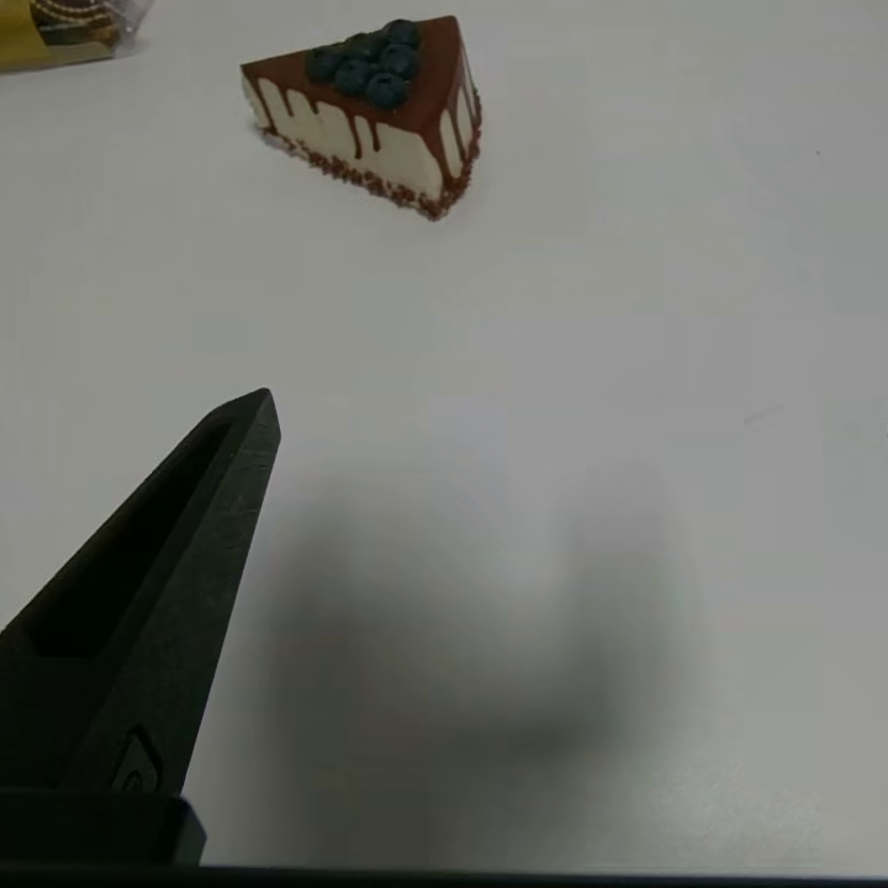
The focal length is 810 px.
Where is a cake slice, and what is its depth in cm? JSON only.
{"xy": [371, 112], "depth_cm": 30.1}
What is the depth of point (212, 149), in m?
0.361
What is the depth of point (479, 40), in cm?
38.5
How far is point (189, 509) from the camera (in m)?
0.099
